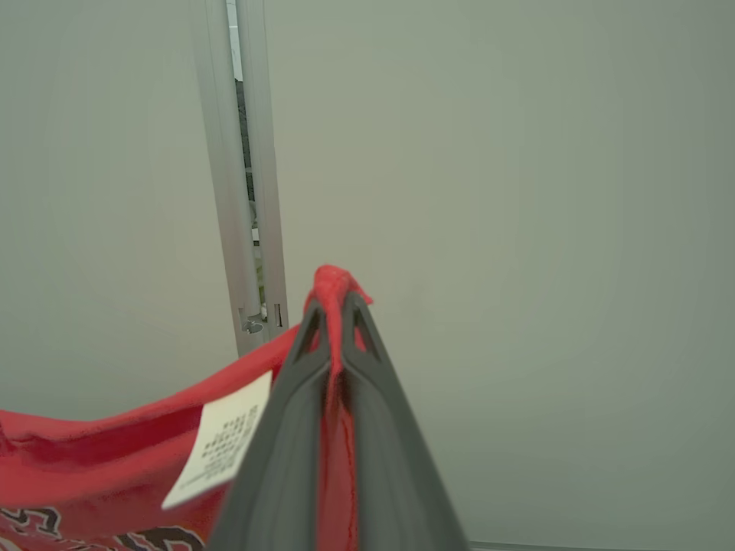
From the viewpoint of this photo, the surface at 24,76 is 15.6 inches away.
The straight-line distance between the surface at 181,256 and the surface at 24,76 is 11.2 inches.
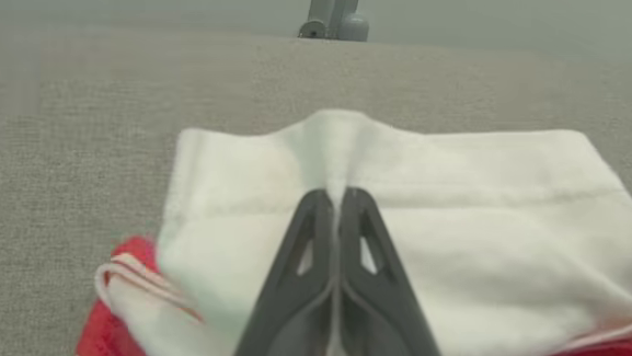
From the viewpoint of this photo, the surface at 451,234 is 4.3 inches away.
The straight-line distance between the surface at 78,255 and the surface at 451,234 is 6.0 inches.
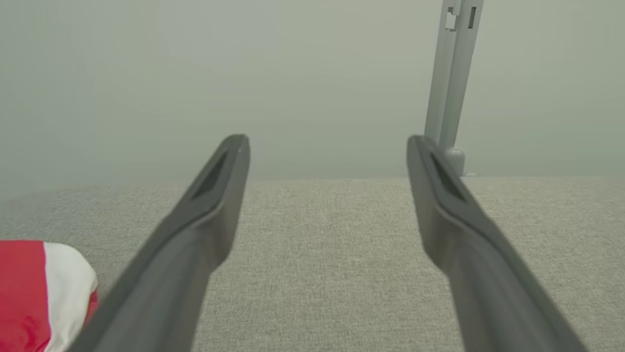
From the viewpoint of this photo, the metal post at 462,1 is 23.6 inches away.
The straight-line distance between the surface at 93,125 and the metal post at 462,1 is 25.4 inches.
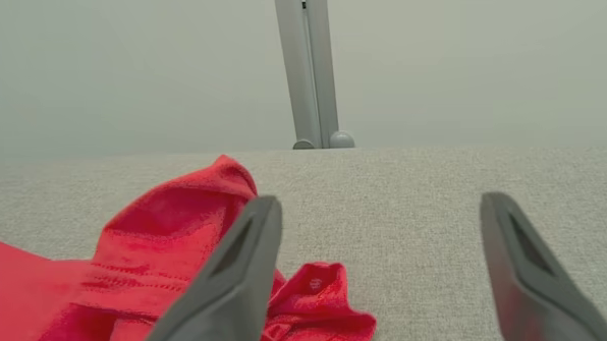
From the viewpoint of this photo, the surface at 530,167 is 16.3 inches away.
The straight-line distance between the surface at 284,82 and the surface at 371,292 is 20.5 inches.
